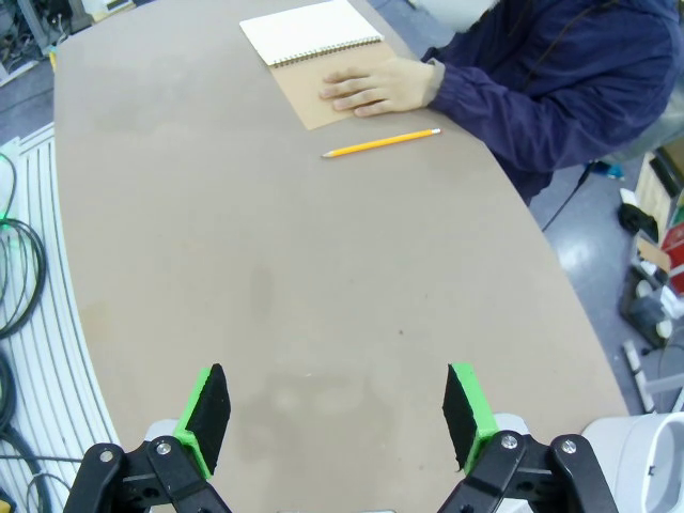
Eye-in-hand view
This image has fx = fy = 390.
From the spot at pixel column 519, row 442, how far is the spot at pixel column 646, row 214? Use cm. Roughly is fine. 216
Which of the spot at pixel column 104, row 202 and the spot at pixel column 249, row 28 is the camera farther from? spot at pixel column 249, row 28
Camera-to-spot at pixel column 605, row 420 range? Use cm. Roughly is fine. 39
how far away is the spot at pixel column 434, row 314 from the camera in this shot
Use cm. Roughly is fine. 44
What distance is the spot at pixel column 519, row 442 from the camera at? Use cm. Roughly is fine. 8
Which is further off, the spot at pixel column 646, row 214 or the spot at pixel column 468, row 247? spot at pixel column 646, row 214
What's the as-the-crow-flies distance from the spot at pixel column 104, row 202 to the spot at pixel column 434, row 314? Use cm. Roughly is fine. 44
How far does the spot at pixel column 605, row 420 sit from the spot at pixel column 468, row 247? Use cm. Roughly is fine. 30
